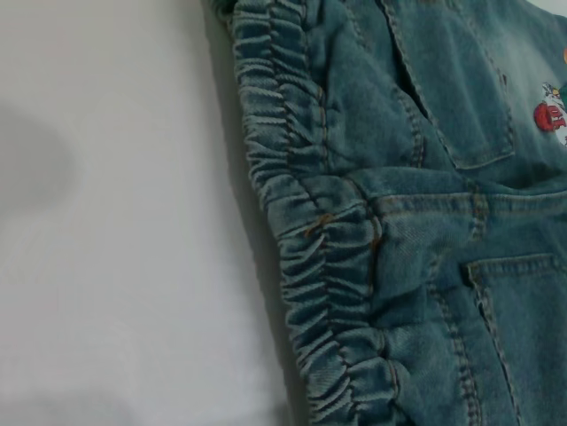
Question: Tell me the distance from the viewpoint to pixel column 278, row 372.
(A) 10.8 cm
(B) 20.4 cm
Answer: B

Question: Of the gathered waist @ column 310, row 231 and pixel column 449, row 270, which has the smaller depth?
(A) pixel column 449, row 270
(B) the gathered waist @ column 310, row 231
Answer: B

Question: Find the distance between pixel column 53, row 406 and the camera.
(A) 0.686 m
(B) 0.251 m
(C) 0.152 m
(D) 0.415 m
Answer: C

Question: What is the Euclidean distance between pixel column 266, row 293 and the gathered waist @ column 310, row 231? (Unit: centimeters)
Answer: 3.0 cm.

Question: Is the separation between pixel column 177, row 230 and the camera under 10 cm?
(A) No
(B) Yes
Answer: A

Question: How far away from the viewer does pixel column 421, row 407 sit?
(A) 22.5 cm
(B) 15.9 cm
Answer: A

